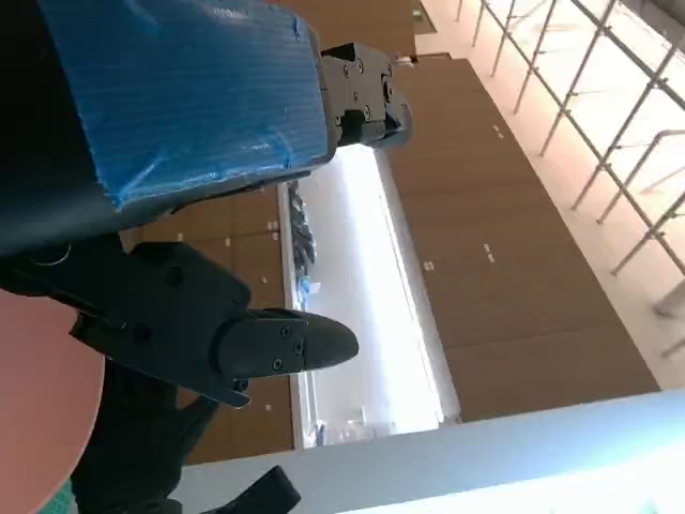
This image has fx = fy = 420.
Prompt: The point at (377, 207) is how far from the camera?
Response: Depth: 253.2 centimetres.

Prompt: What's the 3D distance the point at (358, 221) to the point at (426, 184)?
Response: Estimated: 44.5 centimetres.

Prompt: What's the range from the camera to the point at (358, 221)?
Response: Close to 248.6 centimetres.

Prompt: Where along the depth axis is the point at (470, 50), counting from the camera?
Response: Depth: 375.0 centimetres.

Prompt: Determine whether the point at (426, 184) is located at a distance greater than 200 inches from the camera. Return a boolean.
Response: False

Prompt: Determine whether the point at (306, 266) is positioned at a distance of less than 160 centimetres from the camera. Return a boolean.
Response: False

